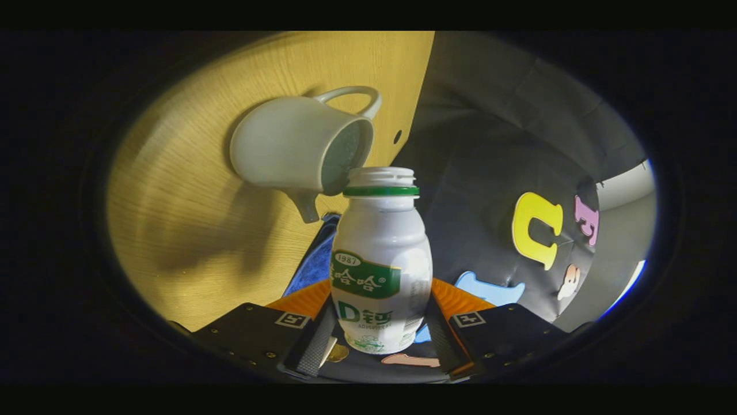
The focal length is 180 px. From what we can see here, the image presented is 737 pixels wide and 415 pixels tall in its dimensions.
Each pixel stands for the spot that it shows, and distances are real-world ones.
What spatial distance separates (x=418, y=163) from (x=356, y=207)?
0.579 metres

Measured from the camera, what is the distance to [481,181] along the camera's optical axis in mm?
531

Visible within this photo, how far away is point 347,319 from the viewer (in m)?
0.098

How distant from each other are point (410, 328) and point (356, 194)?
0.361 ft

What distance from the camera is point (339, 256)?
88 millimetres

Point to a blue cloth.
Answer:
[314,262]

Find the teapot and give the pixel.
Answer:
(293, 150)

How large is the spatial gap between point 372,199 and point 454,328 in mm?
86

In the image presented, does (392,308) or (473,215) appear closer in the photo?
(392,308)

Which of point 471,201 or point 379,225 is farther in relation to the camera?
point 471,201

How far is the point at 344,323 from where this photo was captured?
0.338ft

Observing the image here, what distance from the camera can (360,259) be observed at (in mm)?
82

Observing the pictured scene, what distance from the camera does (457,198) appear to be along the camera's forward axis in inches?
20.68

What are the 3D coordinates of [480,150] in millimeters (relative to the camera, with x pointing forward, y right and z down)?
(490, 418, -300)

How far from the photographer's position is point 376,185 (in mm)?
84

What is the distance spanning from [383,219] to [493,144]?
0.686 m

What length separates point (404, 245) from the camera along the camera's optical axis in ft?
0.273

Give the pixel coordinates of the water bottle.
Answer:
[380,265]

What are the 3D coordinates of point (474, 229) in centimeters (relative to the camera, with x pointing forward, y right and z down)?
(50.5, 35.3, 2.9)
